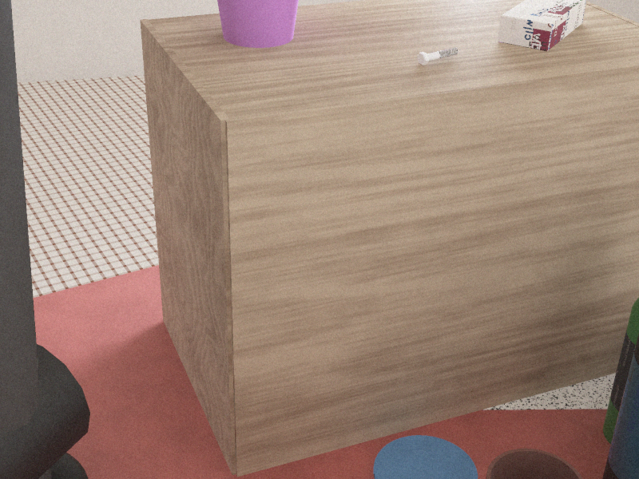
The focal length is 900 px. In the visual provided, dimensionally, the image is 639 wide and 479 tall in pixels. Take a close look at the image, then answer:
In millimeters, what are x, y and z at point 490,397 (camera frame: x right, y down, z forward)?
(166, 154, 871)

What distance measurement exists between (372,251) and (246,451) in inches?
8.30

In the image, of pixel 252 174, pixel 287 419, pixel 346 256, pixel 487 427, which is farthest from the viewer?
pixel 487 427

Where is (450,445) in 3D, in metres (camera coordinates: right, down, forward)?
(0.121, 0.189, 0.825)

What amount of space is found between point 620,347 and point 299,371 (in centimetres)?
35.6

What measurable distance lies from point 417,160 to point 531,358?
10.83 inches

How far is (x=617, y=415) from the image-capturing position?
82.1 cm

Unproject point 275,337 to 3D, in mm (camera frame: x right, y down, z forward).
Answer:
(-36, 79, 730)

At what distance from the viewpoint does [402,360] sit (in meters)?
0.800

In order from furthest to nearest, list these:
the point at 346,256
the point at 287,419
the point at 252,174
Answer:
1. the point at 287,419
2. the point at 346,256
3. the point at 252,174

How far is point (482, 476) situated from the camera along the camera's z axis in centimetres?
79.8

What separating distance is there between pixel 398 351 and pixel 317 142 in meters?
0.229

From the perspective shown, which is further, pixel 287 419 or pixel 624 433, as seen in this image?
pixel 287 419

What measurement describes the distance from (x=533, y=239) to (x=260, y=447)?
0.987 ft

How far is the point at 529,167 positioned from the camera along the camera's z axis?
748 millimetres

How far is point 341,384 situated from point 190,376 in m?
0.185

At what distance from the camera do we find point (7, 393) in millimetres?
623

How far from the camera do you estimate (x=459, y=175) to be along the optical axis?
2.373 ft

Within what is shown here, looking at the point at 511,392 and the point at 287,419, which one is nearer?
the point at 287,419

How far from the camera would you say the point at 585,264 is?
2.729ft

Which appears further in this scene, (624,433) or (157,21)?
(157,21)

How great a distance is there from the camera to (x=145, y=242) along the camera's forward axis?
101.28 inches

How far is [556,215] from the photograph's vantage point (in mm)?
787
